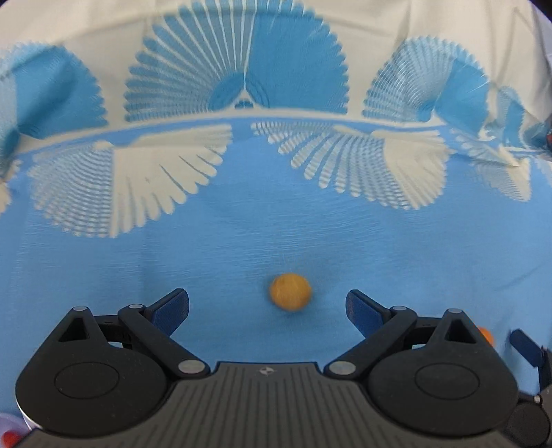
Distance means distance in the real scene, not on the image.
how far pixel column 309, row 331 from pixel column 151, row 198
Answer:
17.5 centimetres.
Report the depth value at pixel column 377, row 93.
Answer:
28.2 centimetres.
Give the depth of pixel column 191, row 176 relative to the camera.
Answer:
23.2 centimetres.
Tell me which of pixel column 151, row 198 and pixel column 374, row 160 is more distant from the lens.
Answer:
Pixel column 374, row 160.
Find the depth of pixel column 273, row 282.
Answer:
17.3 centimetres.
Pixel column 195, row 156 — depth?
Answer:
24.3 centimetres.
Depth reading at pixel column 309, row 331?
Answer:
16.9 centimetres.
